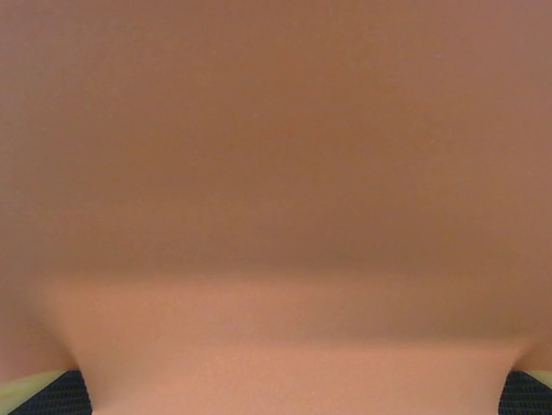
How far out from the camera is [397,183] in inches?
2.76

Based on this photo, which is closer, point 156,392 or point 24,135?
point 24,135

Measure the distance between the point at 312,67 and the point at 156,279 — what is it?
4.6cm

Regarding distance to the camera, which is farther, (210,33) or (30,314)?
(30,314)

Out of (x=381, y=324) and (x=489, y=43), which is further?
(x=381, y=324)

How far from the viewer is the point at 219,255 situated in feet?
0.253

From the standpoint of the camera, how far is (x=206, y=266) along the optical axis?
0.078m

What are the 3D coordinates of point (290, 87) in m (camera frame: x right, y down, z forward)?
(0.002, -0.018, 0.065)

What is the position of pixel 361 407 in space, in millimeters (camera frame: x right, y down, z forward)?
(18, 43, 91)

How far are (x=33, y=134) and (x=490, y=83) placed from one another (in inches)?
2.79

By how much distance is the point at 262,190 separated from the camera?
0.236 ft

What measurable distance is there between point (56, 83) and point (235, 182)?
1.20 inches

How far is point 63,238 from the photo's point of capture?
0.077 meters

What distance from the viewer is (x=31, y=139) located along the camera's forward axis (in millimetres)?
70

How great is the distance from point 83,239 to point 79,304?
0.048 feet

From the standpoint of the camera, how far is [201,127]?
6.8 centimetres

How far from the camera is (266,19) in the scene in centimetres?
6.2

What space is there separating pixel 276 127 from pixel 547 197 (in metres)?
0.046

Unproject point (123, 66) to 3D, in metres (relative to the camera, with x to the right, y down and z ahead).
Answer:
(-0.022, -0.021, 0.065)

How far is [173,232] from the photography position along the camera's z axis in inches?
2.98
